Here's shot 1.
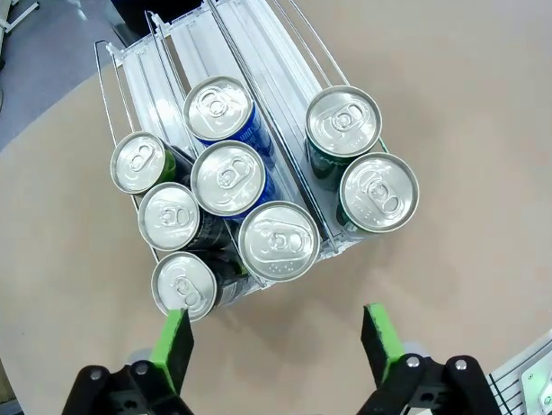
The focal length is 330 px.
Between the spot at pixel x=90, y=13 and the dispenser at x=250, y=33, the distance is 75.4 in.
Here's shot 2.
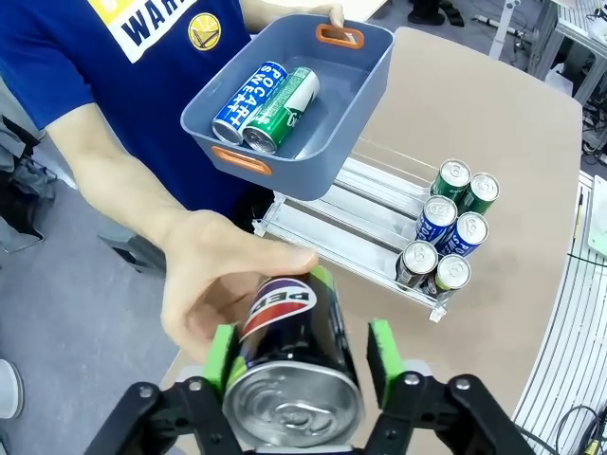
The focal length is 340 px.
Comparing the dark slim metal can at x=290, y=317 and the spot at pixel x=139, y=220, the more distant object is the spot at pixel x=139, y=220.
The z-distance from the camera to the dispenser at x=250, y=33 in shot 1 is 14.8 in.
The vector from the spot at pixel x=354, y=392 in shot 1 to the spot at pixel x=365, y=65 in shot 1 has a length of 15.1 in.
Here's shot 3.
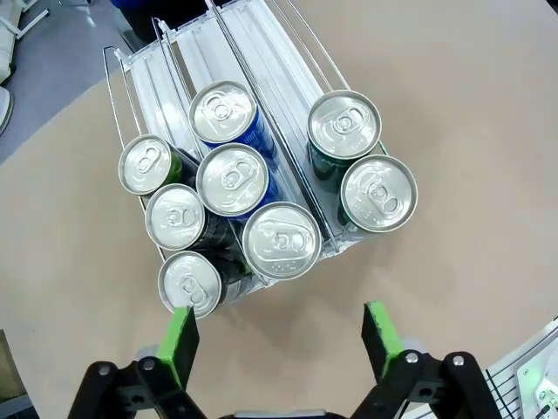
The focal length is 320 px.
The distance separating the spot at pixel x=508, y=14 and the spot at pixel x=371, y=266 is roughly 18.5 in.
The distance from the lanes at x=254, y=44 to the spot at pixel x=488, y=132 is 12.8 in.
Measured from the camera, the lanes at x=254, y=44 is 14.7 in away.
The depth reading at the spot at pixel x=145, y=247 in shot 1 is 14.5 in.
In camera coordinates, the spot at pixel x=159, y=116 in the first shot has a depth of 14.9 in.
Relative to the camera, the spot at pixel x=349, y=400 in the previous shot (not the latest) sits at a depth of 4.4 in.
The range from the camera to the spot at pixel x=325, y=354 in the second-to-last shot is 4.6 in.
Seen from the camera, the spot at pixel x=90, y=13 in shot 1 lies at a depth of 60.7 in.
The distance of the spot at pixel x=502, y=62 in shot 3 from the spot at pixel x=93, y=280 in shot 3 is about 25.8 in.
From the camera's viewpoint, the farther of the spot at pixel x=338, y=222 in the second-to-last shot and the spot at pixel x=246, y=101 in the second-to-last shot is the spot at pixel x=338, y=222 in the second-to-last shot.
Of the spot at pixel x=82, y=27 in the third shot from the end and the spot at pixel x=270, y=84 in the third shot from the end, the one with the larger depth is the spot at pixel x=82, y=27 in the third shot from the end.
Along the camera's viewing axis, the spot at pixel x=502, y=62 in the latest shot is 13.1 in out.
